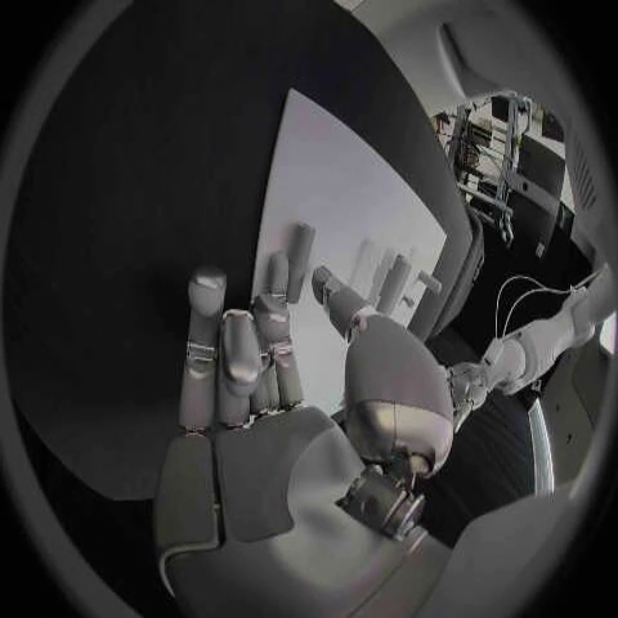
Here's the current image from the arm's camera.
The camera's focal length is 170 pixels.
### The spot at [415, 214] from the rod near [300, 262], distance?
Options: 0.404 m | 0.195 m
0.195 m

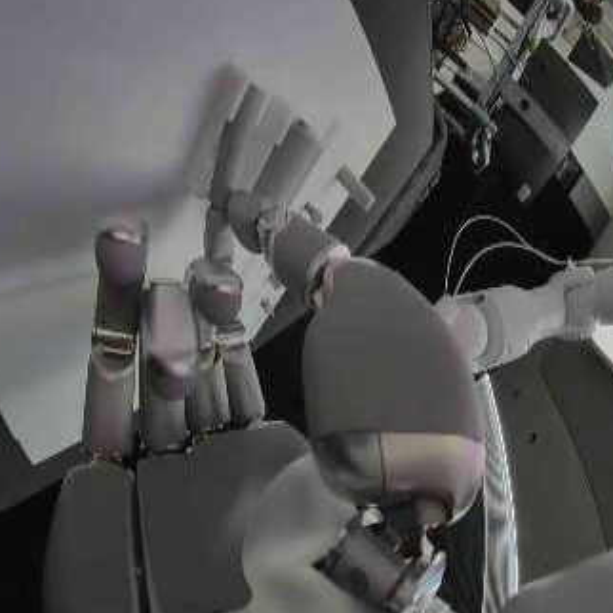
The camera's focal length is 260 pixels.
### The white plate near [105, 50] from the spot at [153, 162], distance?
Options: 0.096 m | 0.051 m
0.051 m

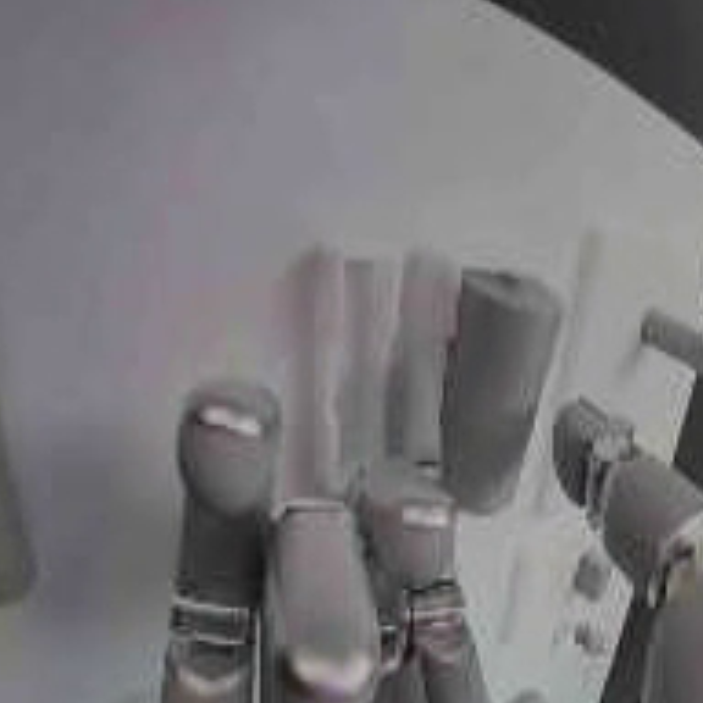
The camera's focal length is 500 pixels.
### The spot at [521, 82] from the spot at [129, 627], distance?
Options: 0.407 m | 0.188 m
0.188 m

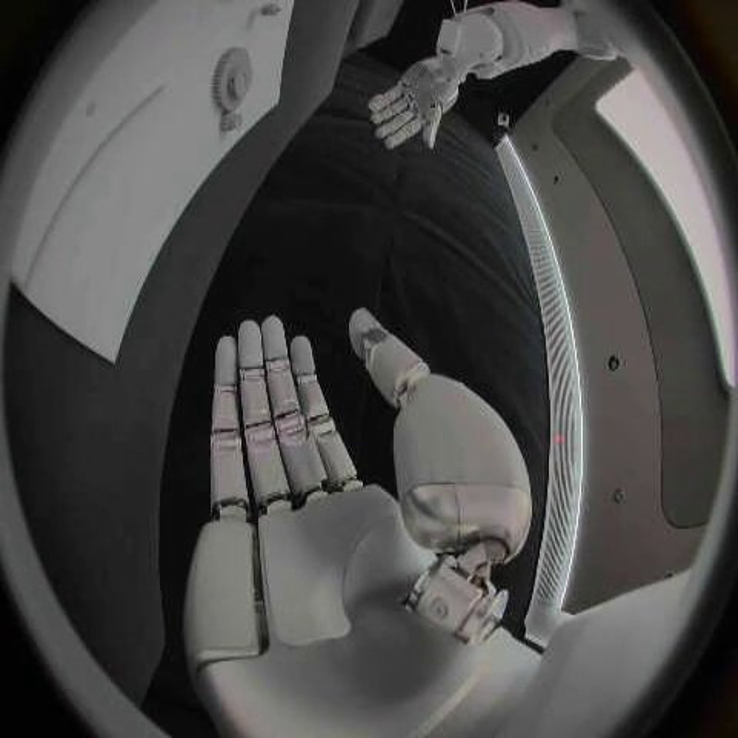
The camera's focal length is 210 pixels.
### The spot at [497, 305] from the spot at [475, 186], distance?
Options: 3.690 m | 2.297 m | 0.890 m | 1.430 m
0.890 m

